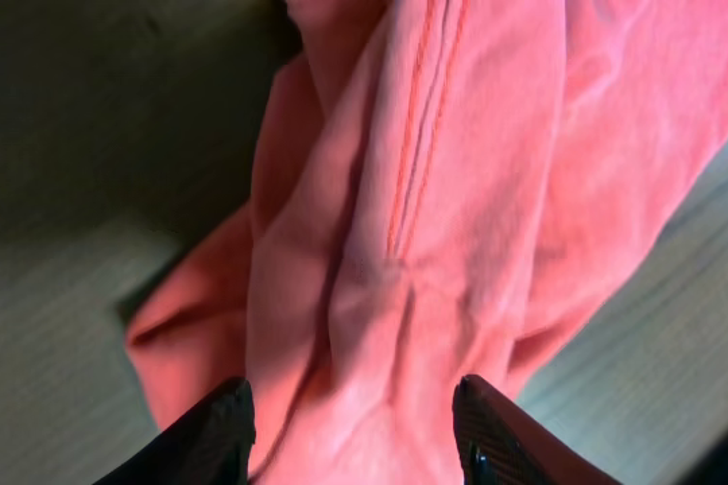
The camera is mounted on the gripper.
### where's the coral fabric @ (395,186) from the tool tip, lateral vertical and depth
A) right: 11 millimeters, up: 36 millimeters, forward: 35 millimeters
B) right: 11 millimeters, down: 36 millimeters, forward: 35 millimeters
A

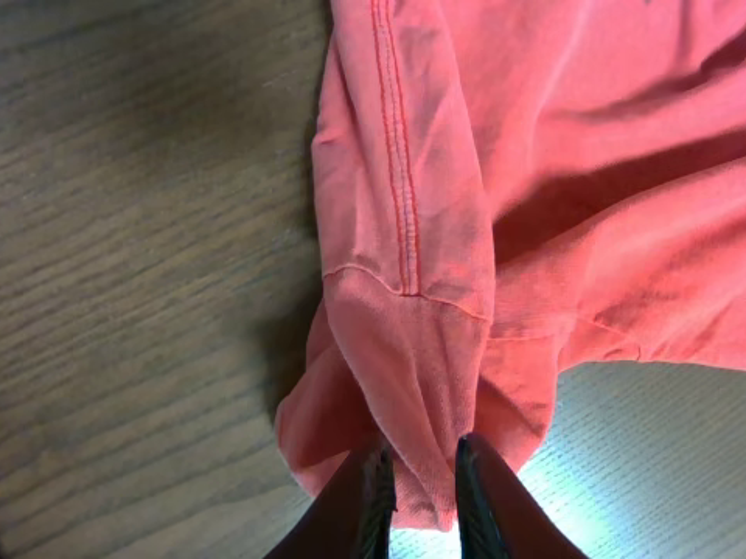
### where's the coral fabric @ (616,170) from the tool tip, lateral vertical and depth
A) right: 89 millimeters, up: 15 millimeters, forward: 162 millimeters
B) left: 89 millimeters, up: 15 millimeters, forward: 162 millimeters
A

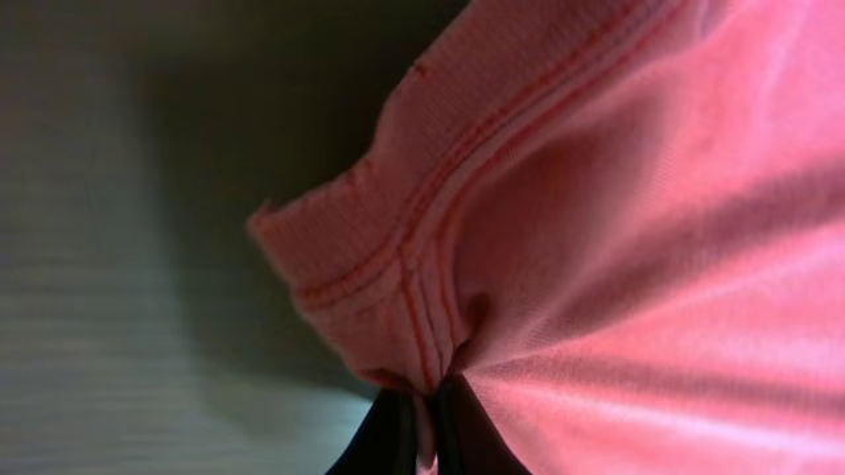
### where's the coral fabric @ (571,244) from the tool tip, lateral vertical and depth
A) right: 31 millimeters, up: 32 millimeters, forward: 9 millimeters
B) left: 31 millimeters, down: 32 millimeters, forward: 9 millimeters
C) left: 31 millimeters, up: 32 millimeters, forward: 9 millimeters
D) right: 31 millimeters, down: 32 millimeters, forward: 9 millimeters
A

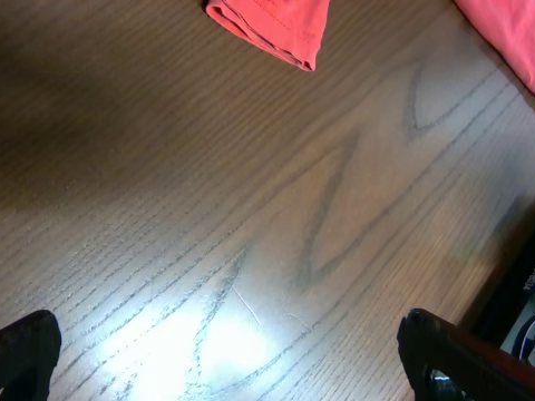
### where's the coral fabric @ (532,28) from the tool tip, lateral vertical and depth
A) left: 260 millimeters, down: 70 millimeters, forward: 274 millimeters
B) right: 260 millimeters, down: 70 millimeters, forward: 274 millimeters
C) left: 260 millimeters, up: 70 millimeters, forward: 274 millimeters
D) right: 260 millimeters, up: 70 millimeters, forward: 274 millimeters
D

